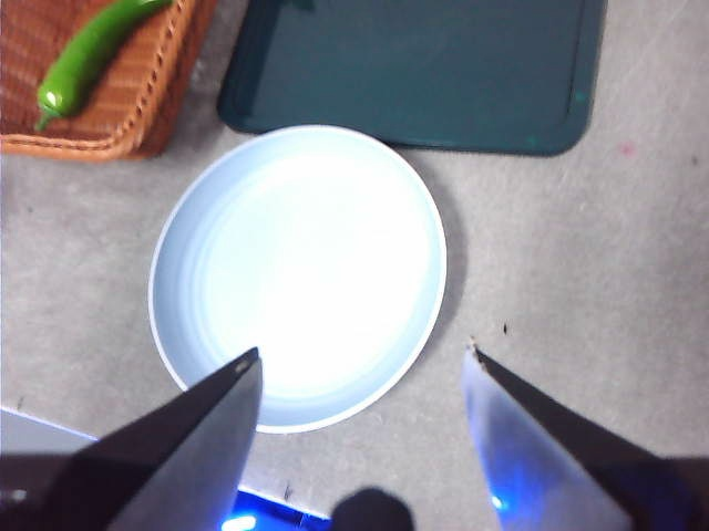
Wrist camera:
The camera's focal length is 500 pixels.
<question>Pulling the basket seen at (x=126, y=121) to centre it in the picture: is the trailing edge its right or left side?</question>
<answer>left</answer>
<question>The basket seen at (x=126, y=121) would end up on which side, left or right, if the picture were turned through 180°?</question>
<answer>right</answer>
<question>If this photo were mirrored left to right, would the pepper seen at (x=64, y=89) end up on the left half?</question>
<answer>no</answer>
